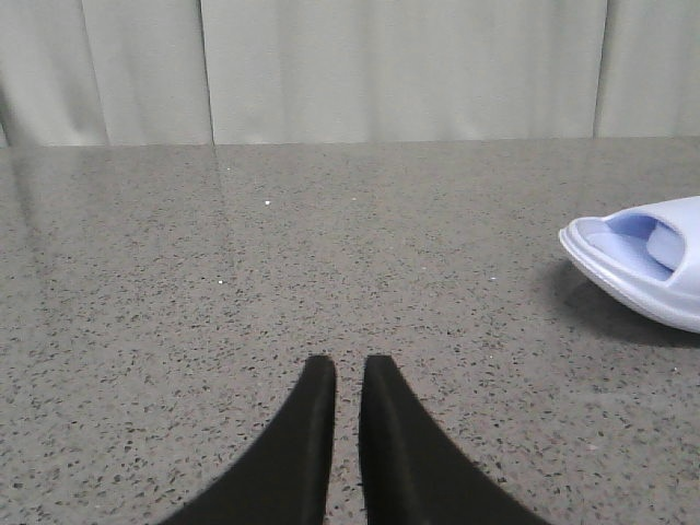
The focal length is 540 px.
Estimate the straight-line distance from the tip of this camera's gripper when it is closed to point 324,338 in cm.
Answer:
15.7

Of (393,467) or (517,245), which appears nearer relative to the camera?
(393,467)

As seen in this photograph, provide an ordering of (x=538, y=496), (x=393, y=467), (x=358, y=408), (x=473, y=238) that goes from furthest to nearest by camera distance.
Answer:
(x=473, y=238), (x=358, y=408), (x=538, y=496), (x=393, y=467)

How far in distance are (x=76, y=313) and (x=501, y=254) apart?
10.16 inches

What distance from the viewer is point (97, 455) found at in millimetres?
207

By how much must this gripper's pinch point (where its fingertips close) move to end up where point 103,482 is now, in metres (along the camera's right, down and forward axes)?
(-0.088, 0.054, 0.079)

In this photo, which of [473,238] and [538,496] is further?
[473,238]

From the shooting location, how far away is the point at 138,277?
33.5cm

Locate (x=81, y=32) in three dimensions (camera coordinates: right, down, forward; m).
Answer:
(-0.281, -0.218, 0.569)

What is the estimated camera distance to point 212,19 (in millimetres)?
563

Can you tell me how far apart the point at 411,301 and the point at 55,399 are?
17.9cm

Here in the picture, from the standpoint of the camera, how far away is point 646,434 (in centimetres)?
21.2

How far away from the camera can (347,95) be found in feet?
1.98

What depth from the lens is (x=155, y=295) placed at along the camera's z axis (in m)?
0.31

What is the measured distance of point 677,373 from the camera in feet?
0.80

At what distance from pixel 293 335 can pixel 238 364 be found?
0.03 m

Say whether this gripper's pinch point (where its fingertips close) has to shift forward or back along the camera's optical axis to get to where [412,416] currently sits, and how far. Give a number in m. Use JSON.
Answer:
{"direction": "back", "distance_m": 0.028}

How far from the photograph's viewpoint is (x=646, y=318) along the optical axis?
281mm

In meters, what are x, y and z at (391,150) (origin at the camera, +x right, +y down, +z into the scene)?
(0.044, -0.099, 0.588)

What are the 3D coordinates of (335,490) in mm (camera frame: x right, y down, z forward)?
(-5, 87, 190)

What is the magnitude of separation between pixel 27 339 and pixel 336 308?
158mm

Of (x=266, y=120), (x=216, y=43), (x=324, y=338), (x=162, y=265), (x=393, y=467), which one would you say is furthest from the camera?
(x=266, y=120)

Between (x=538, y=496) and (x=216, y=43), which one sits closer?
(x=538, y=496)

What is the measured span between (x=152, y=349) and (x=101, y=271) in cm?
10.4

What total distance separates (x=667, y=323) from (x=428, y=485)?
0.753 feet

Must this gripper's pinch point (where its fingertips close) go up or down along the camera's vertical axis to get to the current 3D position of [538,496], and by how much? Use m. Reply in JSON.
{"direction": "down", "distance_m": 0.055}

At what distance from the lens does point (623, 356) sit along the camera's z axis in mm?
255
